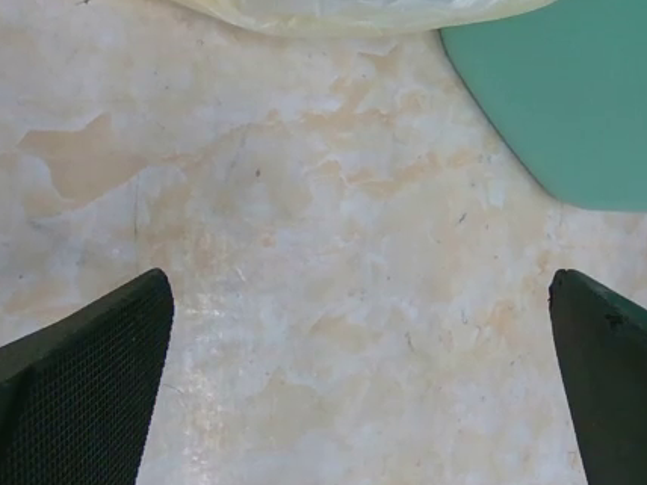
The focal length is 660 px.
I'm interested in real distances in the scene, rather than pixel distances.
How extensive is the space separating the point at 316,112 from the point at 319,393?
0.125 meters

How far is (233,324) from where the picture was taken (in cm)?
27.0

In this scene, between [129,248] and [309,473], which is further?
[309,473]

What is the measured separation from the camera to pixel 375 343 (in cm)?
31.1

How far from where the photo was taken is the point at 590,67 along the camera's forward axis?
0.913ft

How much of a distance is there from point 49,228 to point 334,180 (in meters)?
0.122

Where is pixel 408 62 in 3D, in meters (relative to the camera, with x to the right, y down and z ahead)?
(0.043, -0.090, 0.320)

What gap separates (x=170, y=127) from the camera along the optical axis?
9.98 inches

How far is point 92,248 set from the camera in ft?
0.784

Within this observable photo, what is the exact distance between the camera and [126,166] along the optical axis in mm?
245

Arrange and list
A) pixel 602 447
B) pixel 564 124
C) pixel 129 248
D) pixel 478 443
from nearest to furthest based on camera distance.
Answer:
1. pixel 602 447
2. pixel 129 248
3. pixel 564 124
4. pixel 478 443

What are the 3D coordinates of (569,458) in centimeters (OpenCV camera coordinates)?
(14.9, 13.1, 39.5)

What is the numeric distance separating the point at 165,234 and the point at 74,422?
156 mm

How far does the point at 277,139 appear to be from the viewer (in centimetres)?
28.0

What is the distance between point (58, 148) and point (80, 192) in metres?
0.017

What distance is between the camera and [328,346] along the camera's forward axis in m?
0.297

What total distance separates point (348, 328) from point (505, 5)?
0.155 meters

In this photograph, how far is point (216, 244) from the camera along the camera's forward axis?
0.871 ft

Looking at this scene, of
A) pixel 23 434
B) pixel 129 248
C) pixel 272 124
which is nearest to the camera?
pixel 23 434

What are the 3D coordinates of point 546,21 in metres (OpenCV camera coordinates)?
(0.098, -0.097, 0.275)

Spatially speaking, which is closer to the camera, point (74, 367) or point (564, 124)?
point (74, 367)

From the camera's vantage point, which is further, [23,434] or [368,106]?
[368,106]

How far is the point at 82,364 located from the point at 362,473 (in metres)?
0.229
